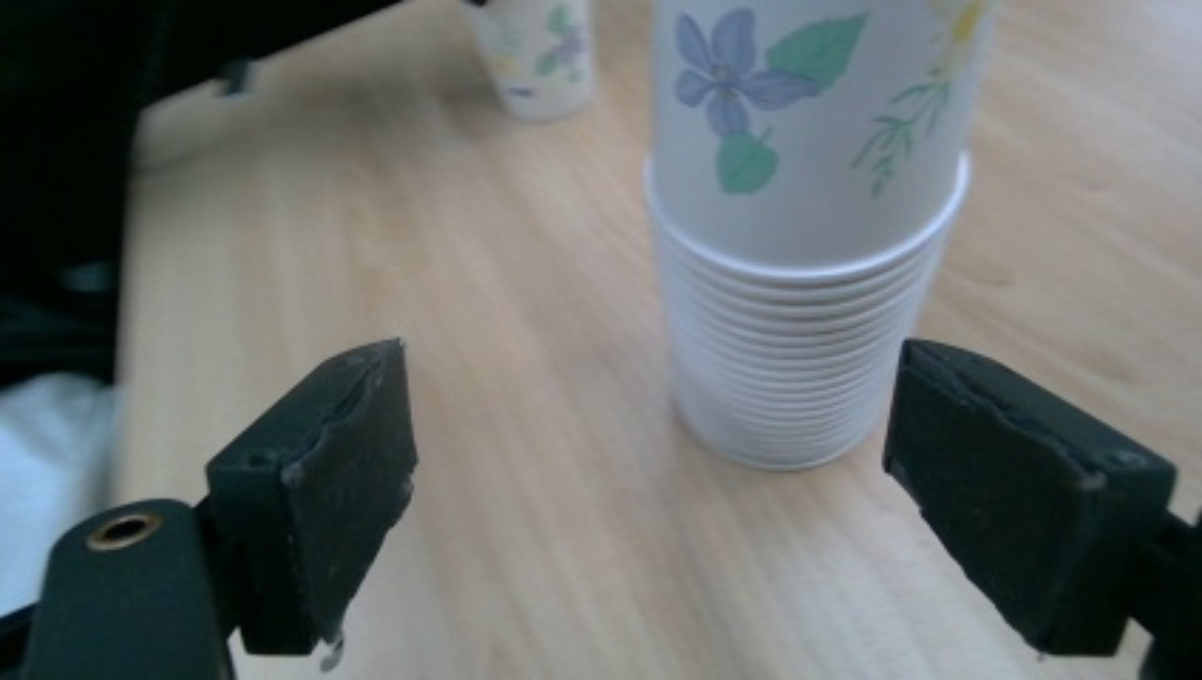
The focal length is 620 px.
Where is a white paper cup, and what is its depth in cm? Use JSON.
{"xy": [531, 32], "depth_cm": 29.3}
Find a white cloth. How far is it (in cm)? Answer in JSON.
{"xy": [60, 406], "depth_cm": 28.3}
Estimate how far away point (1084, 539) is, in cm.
6.2
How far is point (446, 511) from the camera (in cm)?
21.9
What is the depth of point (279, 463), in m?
0.063
